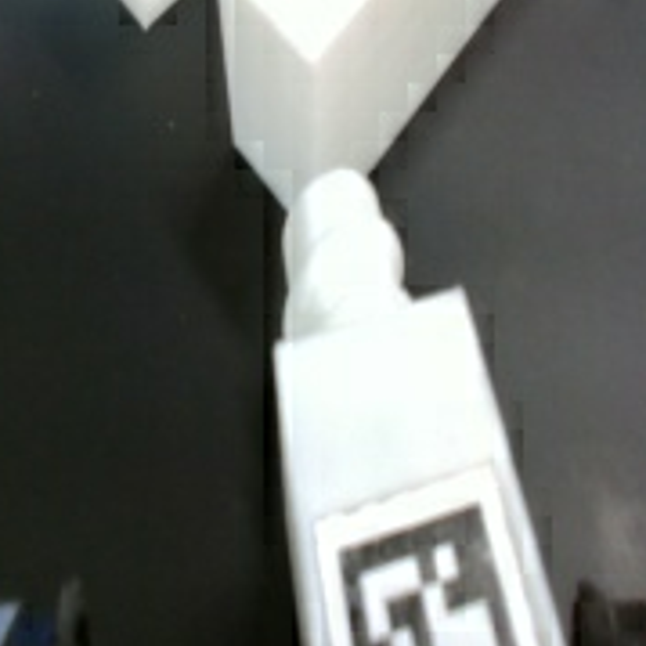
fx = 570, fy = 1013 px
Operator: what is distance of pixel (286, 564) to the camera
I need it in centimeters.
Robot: 10 cm
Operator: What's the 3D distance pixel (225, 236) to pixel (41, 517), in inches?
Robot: 2 in
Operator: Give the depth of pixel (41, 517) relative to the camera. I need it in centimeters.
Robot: 11 cm
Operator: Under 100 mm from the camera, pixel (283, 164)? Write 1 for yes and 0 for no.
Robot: 0
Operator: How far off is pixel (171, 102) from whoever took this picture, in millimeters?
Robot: 153 mm
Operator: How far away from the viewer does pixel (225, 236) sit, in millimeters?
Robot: 135 mm
